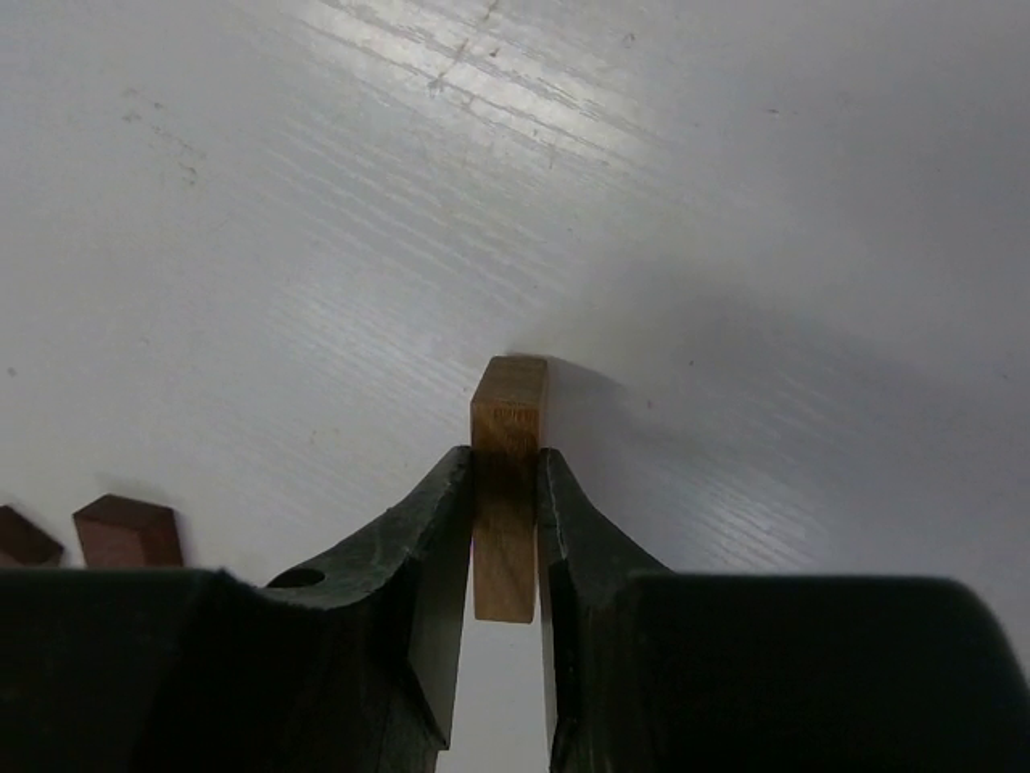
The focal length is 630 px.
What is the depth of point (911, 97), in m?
0.123
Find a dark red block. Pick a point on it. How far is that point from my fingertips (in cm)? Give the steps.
Where the fingertips would meet: at (504, 463), depth ≈ 14.9 cm
Dark red block: at (123, 532), depth ≈ 21.0 cm
Forward = object depth - fingertip depth = 21.0 - 14.9 = 6.1 cm
Right of the fingertips ≈ -13.1 cm
Down from the fingertips ≈ 3.1 cm
Total distance = √(forward² + right² + down²) = √(6.1² + (-13.1)² + 3.1²) = 14.8 cm
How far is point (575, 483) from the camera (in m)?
0.117
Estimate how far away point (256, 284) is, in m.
0.178
